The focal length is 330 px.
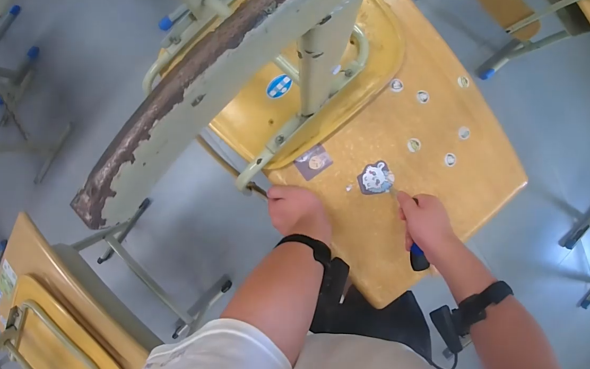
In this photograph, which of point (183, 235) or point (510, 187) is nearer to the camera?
point (510, 187)

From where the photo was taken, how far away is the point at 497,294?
1.070 feet

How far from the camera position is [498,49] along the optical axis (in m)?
1.253

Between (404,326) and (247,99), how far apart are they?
0.518 meters

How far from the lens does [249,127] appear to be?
52.7 cm

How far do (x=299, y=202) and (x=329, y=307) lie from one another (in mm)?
165

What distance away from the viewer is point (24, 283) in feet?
1.708

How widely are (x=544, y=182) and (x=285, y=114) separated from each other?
5.452ft

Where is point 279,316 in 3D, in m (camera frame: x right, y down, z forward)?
(-0.016, 0.124, 0.292)

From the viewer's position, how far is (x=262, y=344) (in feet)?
0.827

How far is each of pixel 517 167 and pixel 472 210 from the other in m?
0.139

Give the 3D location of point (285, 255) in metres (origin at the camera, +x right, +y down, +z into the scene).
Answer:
(-0.011, 0.079, 0.360)

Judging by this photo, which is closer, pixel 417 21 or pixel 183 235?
pixel 417 21

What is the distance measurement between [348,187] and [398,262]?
0.167m

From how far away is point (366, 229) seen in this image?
54.4 centimetres

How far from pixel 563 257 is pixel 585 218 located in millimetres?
309

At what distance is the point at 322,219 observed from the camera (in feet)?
1.647

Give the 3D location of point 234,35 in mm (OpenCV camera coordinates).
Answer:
(-24, -58, 116)

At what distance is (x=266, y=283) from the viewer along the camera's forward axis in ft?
1.017

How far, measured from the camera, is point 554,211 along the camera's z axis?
144.2 cm
